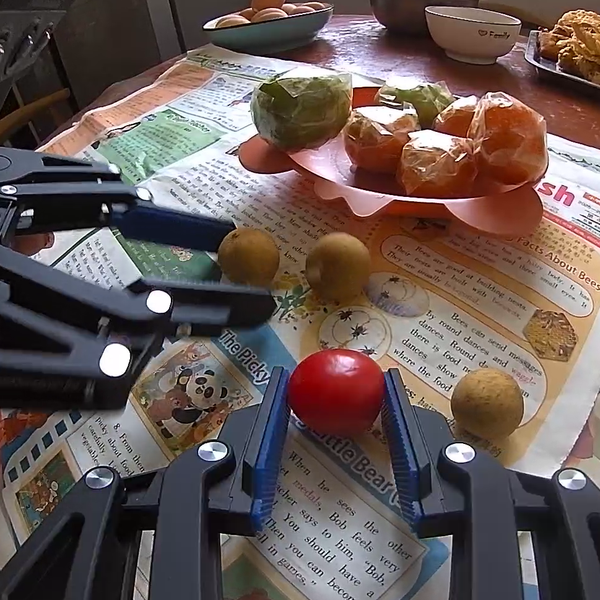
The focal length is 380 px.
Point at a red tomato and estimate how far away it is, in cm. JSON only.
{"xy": [337, 386], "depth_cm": 10.6}
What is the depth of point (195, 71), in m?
0.391
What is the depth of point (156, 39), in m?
0.668
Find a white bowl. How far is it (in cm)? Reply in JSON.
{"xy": [468, 33], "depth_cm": 32.1}
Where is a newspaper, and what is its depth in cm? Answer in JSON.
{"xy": [347, 592], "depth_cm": 8.6}
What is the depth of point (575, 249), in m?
0.165
